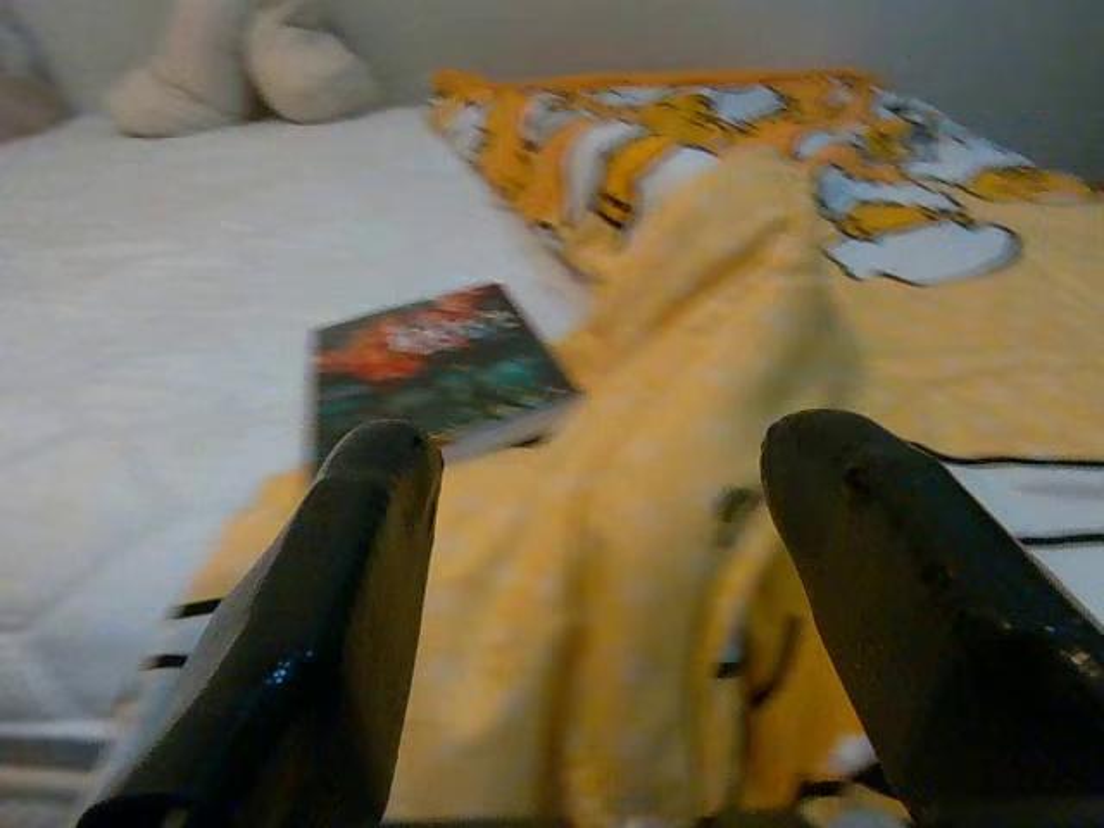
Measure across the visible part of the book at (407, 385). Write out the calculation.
Physical span ≈ 14.4 cm
Edges: (309, 408), (549, 353)
Span in the image = √((549 − 309)² + (408 − 353)²) = 246 px
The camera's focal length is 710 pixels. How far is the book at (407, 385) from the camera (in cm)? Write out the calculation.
Distance = focal length × physical span / span in the image = 710 × 14.4 / 246 = 41.6 cm
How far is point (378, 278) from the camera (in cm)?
62.0
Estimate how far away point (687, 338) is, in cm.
32.0
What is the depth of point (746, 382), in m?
0.30
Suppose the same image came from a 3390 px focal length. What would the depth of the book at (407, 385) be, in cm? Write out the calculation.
Distance = focal length × physical span / span in the image = 3390 × 14.4 / 246 = 198.4 cm
